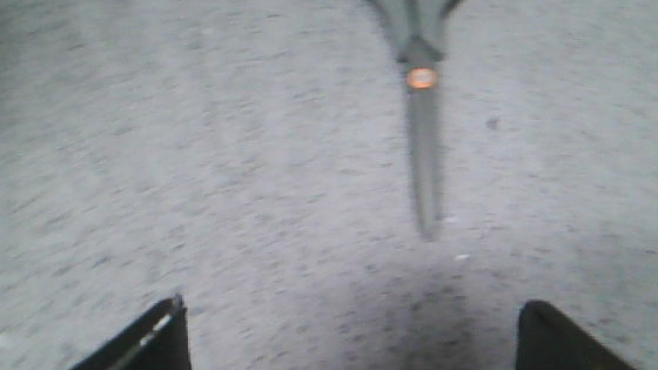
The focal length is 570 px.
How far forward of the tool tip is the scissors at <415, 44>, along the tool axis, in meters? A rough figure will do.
0.20
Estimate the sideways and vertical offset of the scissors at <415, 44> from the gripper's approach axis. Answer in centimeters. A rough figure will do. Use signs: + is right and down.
[+3, -3]
